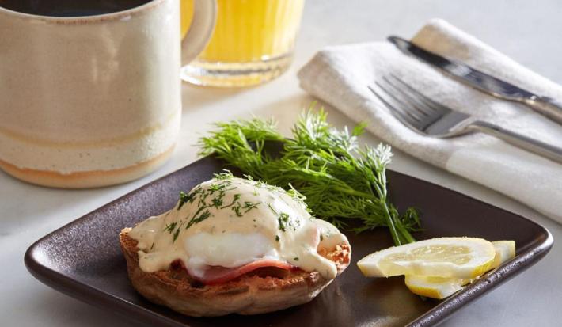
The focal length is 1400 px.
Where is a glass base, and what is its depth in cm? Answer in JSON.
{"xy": [235, 72], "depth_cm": 75.2}
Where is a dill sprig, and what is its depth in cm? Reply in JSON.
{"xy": [318, 169], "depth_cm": 64.8}
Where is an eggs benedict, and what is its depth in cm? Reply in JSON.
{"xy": [233, 250], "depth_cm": 54.4}
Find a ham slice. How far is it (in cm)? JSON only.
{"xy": [239, 271], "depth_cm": 54.0}
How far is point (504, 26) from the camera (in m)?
0.90
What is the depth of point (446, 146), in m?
0.69
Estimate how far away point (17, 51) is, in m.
0.61
